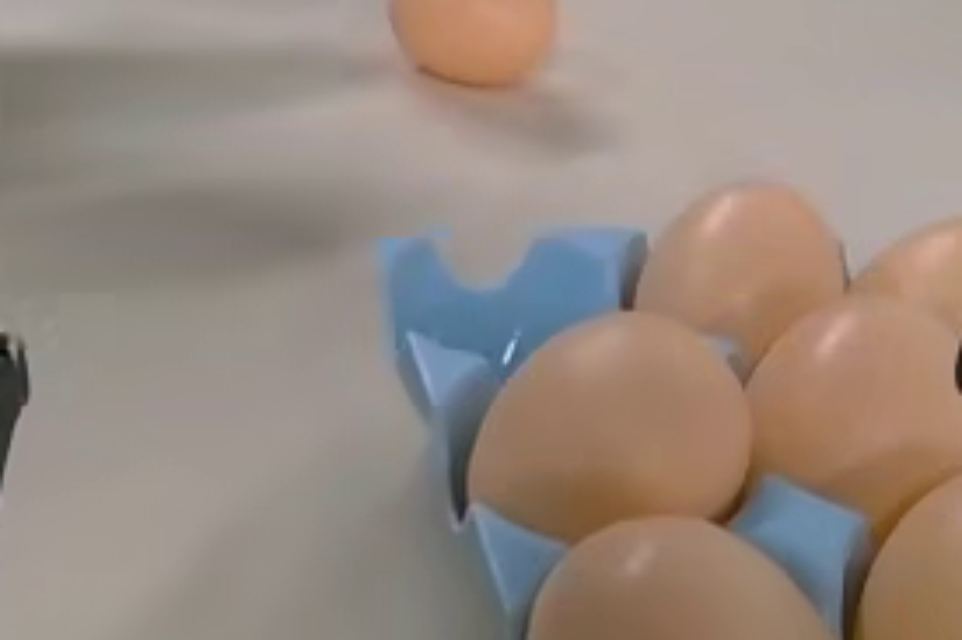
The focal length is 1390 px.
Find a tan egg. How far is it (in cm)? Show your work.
Location: (617, 424)
Opposite edges: (473, 448), (742, 402)
Span in pixels = √((742 − 473)² + (448 − 402)²) = 273 px
Physical span ≈ 4.5 cm
Depth = focal length × physical span ÷ span in pixels = 1390 × 4.5 ÷ 273 = 22.9 cm
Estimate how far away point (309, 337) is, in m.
0.297
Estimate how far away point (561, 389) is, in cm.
22.5
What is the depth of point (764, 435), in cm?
23.8
